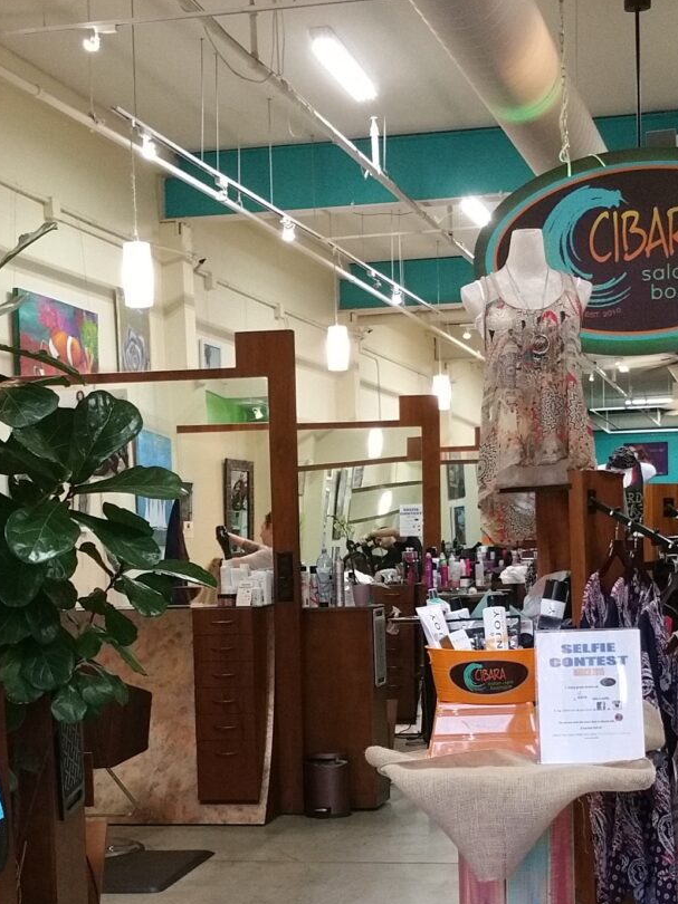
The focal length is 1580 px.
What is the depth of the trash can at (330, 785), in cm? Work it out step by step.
Edge pixels: (327, 753), (327, 818)
True size ~ 33.6 cm
Size in the image = 818 - 753 = 65 px
Depth = focal length * true size / size in the image = 1580 * 33.6 / 65 = 816.7 cm
